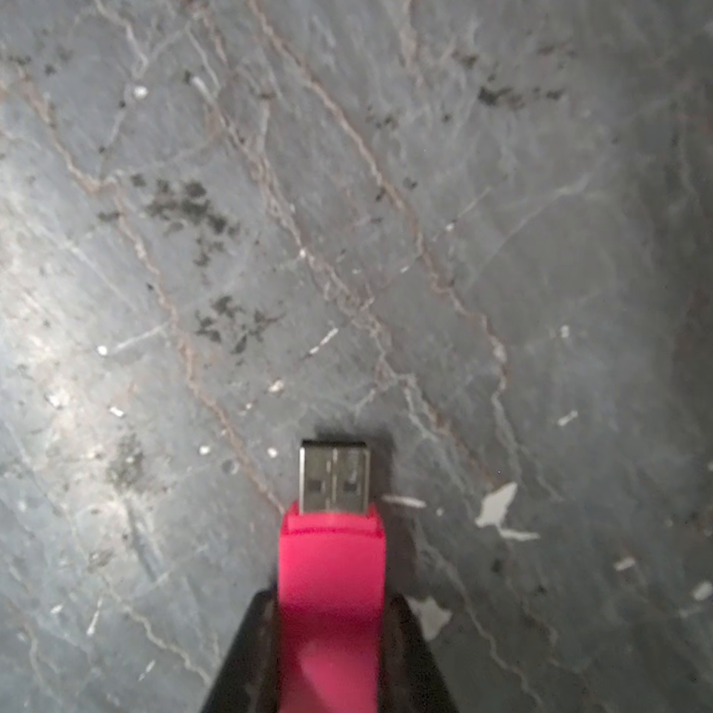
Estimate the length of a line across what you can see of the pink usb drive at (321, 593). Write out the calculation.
Actual size ≈ 1.8 cm
Edges: (277, 592), (383, 596)
Size in pixels = √((383 − 277)² + (596 − 592)²) = 106 px
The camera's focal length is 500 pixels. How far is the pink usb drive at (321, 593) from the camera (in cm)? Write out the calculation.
Depth = focal length × actual size ÷ size in pixels = 500 × 1.8 ÷ 106 = 8.5 cm
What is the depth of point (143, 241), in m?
0.087
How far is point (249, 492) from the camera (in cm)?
9.5
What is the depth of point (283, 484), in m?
0.094
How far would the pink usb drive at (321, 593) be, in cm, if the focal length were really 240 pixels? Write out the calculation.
Depth = focal length × actual size ÷ size in pixels = 240 × 1.8 ÷ 106 = 4.1 cm
